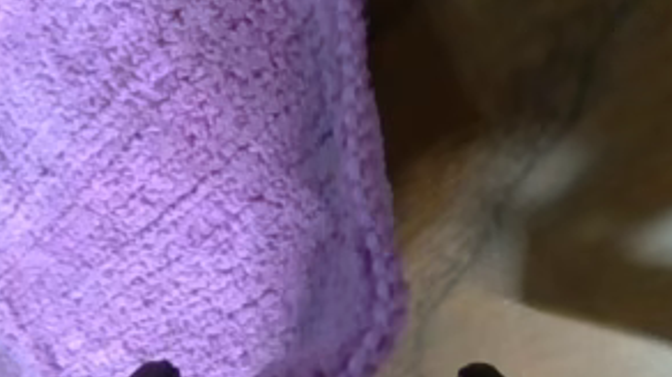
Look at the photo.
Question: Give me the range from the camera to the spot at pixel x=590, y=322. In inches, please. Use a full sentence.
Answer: Seen from the camera, the spot at pixel x=590, y=322 lies at a depth of 4.0 in.

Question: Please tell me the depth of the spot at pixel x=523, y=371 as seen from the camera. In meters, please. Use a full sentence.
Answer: The depth of the spot at pixel x=523, y=371 is 0.111 m.

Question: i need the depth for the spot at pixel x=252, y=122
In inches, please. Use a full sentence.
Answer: From where the picture was taken, the spot at pixel x=252, y=122 is about 4.5 in away.

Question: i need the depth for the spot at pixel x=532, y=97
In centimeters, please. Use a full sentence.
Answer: Looking through the camera, the spot at pixel x=532, y=97 is about 9.0 cm away.

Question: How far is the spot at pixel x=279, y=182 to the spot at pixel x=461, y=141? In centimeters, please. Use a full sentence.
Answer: The estimated distance from the spot at pixel x=461, y=141 to the spot at pixel x=279, y=182 is 3.2 cm.

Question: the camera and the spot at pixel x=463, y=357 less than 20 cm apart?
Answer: Yep

